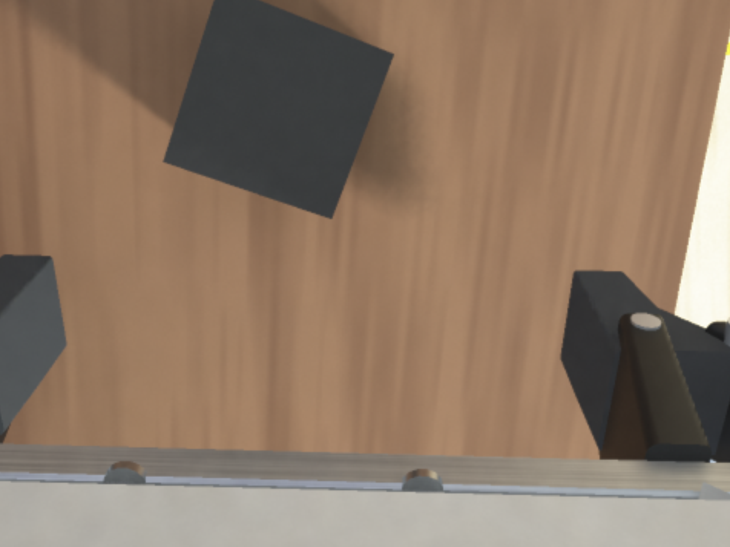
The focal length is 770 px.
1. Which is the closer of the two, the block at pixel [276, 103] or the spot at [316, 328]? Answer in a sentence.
The nearer to the camera, of the block at pixel [276, 103] and the spot at [316, 328], is the block at pixel [276, 103].
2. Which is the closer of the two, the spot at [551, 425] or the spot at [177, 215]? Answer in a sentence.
The nearer to the camera, of the spot at [551, 425] and the spot at [177, 215], is the spot at [177, 215].
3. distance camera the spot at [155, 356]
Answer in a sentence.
From where the picture was taken, the spot at [155, 356] is about 164 millimeters away.
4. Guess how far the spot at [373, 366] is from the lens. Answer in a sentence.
The spot at [373, 366] has a depth from the camera of 171 millimeters.
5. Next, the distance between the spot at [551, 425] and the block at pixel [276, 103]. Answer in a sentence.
The straight-line distance between the spot at [551, 425] and the block at pixel [276, 103] is 105 millimeters.
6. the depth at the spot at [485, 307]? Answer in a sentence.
Measured from the camera, the spot at [485, 307] is 170 millimeters away.
